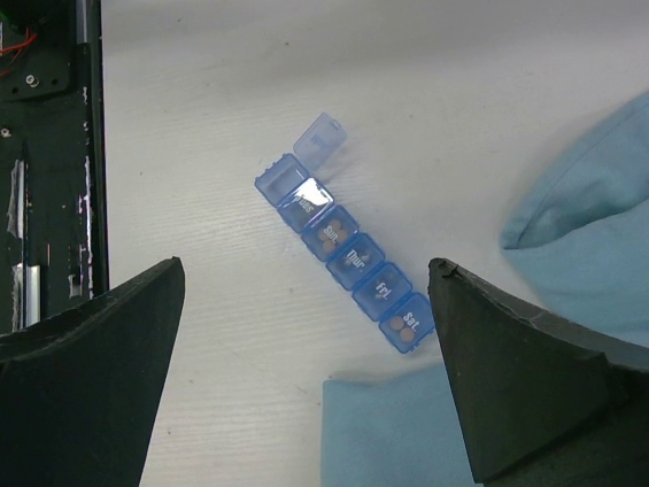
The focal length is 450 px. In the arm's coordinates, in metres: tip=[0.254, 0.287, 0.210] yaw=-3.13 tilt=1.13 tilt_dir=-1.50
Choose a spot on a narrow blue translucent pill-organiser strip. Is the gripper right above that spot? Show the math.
Narrow blue translucent pill-organiser strip: pixel (381, 290)
Spot straight below the gripper: (335, 298)
Error right in the image ≈ 0.034 m
Error up in the image ≈ 0.005 m
Image right, in the arm's axes = (cos(yaw), sin(yaw)) = (cos(-3.13), sin(-3.13)) = (-1.000, -0.012)
Image up, in the arm's axes = (-sin(yaw), cos(yaw)) = (0.012, -1.000)
Move = error right · image right + error up · image up = 0.034 · (-1.000, -0.012) + 0.005 · (0.012, -1.000) = (-0.034, -0.005) m
New position = tip + move = (0.254, 0.287) + (-0.034, -0.005) = (0.220, 0.282) m
Distance to move = √((-0.034)² + (-0.005)²) = 0.034 m
Lined up (within 0.02 m)? 0.034 ≥ 0.02, so no
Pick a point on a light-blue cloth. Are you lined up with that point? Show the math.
Light-blue cloth: pixel (590, 237)
Spot straight below the gripper: (335, 298)
Error right in the image ≈ 0.171 m
Error up in the image ≈ 0.037 m
Image right, in the arm's axes = (cos(yaw), sin(yaw)) = (cos(-3.13), sin(-3.13)) = (-1.000, -0.012)
Image up, in the arm's axes = (-sin(yaw), cos(yaw)) = (0.012, -1.000)
Move = error right · image right + error up · image up = 0.171 · (-1.000, -0.012) + 0.037 · (0.012, -1.000) = (-0.171, -0.039) m
New position = tip + move = (0.254, 0.287) + (-0.171, -0.039) = (0.083, 0.248) m
Distance to move = √((-0.171)² + (-0.039)²) = 0.175 m
Lined up (within 0.02 m)? 0.175 ≥ 0.02, so no
